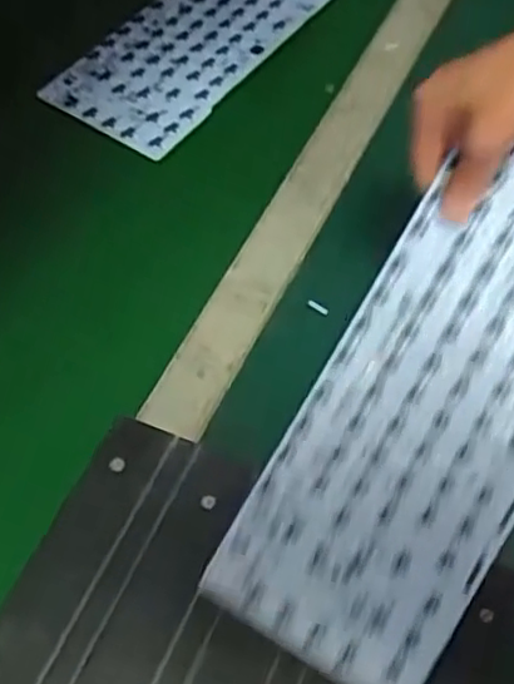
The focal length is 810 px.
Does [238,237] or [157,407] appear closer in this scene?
[157,407]

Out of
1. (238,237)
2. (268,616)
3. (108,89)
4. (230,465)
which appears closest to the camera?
(268,616)

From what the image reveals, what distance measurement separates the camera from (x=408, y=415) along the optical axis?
0.418 meters

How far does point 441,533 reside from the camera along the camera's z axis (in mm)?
400

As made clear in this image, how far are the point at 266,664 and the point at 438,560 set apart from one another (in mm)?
102

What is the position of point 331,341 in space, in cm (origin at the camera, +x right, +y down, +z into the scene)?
(5.0, 0.0, 53.7)

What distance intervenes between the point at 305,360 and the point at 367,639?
0.192 meters

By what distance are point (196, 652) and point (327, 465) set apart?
116 millimetres

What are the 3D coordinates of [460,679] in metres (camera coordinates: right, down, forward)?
(0.103, 0.172, 0.392)

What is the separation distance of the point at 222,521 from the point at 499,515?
15.5 cm

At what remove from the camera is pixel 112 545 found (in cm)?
44.5

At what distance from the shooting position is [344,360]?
0.435 metres

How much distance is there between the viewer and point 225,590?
423 mm

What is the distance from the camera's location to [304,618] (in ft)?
1.330

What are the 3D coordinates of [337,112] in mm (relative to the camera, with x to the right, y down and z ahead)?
(65, -179, 648)

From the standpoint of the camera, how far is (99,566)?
1.436 feet

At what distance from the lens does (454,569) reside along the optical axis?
1.295 ft

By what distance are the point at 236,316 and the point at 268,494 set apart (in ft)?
0.491

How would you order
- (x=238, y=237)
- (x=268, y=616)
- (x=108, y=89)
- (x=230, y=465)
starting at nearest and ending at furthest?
(x=268, y=616) < (x=230, y=465) < (x=108, y=89) < (x=238, y=237)

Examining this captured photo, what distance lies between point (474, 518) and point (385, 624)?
2.77 inches

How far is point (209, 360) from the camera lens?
52.2cm

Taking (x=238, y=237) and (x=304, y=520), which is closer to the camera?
(x=304, y=520)

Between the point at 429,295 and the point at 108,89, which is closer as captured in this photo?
the point at 429,295
